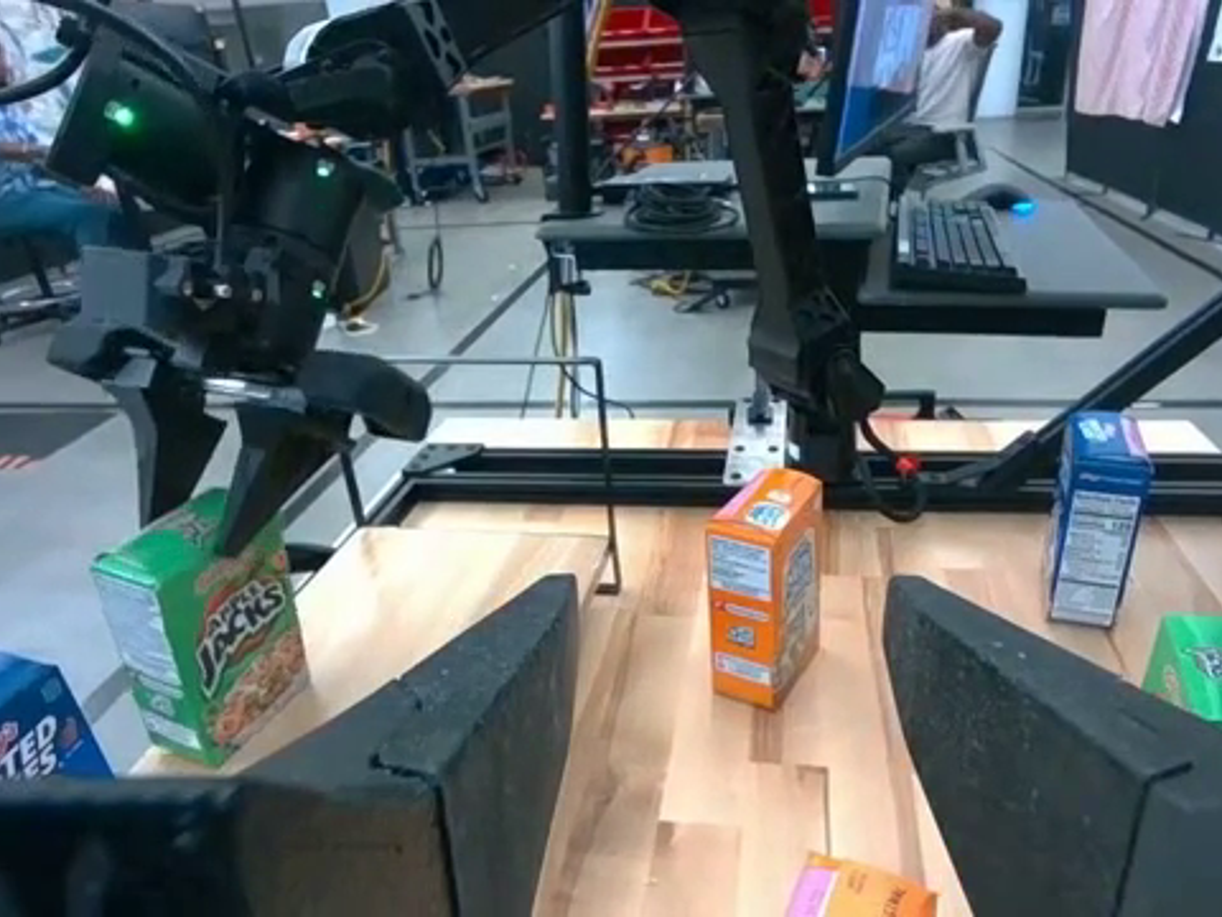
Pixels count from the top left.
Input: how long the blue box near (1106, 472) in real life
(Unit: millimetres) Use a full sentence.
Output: In real life, the blue box near (1106, 472) is about 136 mm long.
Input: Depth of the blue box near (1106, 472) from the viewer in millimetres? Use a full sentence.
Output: From the viewpoint of this photo, the blue box near (1106, 472) is 490 mm away.
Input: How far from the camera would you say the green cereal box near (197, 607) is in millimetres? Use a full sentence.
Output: The image puts the green cereal box near (197, 607) at a depth of 398 mm.
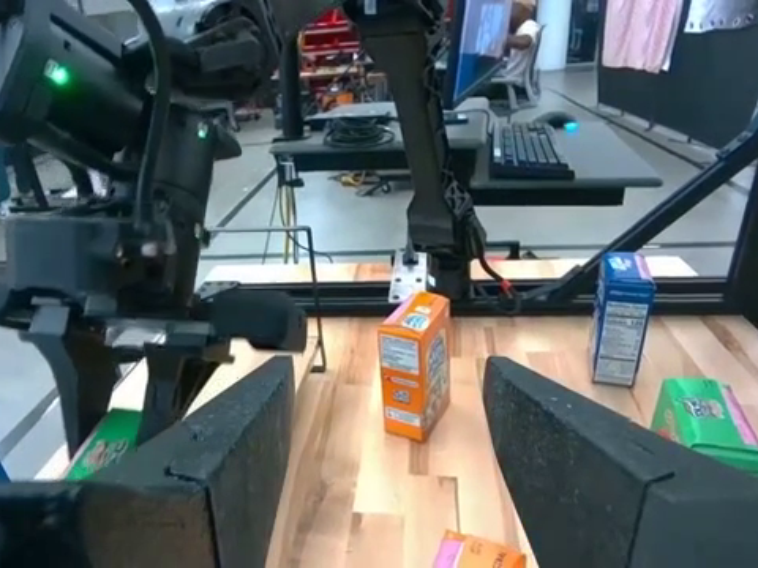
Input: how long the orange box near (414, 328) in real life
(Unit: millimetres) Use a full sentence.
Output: In real life, the orange box near (414, 328) is about 136 mm long.
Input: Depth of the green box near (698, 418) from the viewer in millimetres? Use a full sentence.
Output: From the viewpoint of this photo, the green box near (698, 418) is 316 mm away.
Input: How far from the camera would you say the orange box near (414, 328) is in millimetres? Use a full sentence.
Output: The image puts the orange box near (414, 328) at a depth of 442 mm.
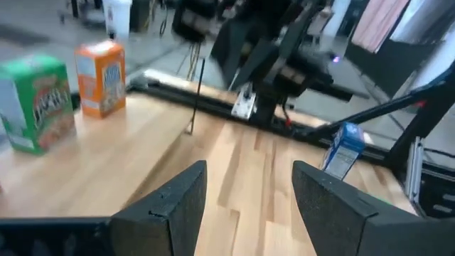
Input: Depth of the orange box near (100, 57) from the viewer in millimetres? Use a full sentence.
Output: From the viewpoint of this photo, the orange box near (100, 57) is 377 mm away.
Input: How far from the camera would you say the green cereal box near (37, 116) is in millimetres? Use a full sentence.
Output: The image puts the green cereal box near (37, 116) at a depth of 303 mm.
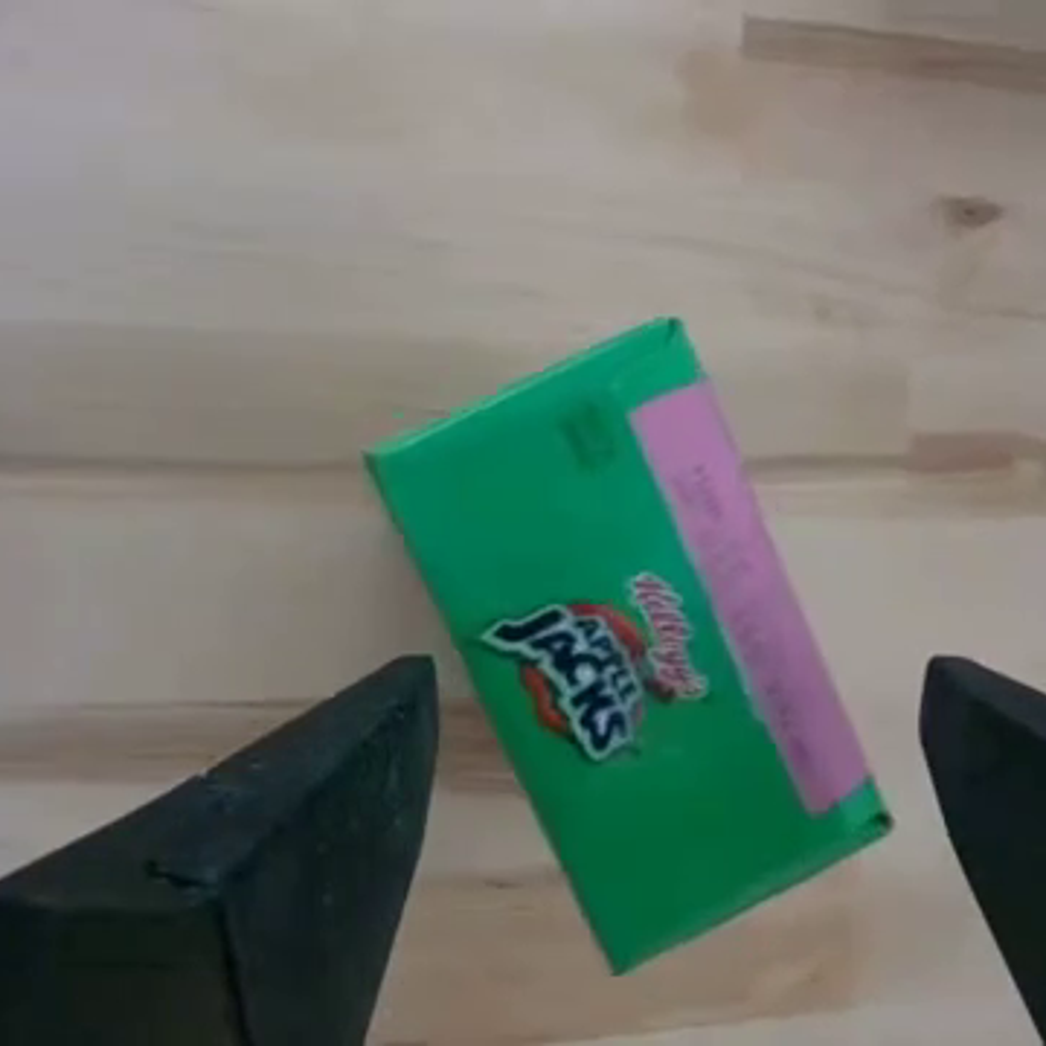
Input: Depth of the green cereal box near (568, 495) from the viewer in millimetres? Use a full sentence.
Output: From the viewpoint of this photo, the green cereal box near (568, 495) is 112 mm away.
